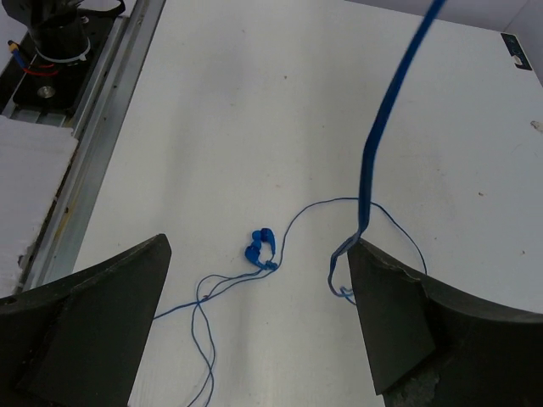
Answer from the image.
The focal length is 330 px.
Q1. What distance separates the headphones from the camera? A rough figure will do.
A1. Approx. 37 cm.

